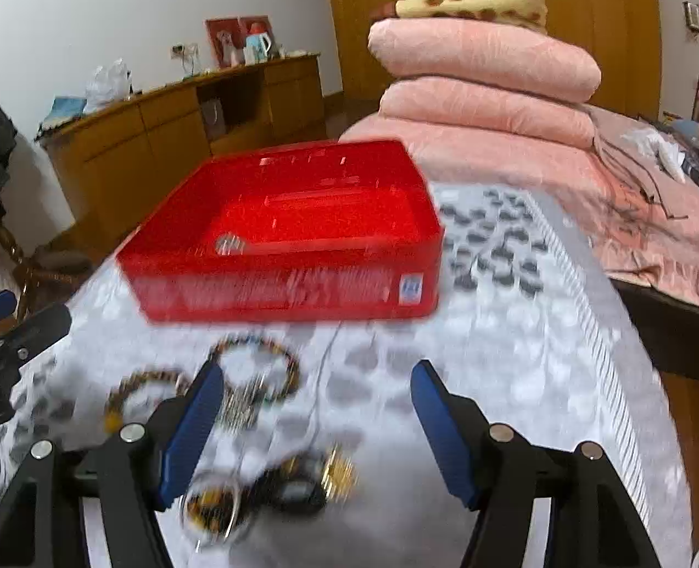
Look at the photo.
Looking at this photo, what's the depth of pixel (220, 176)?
39.2 centimetres.
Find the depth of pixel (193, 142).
158.8 centimetres.
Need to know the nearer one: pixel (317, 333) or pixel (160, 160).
Pixel (317, 333).
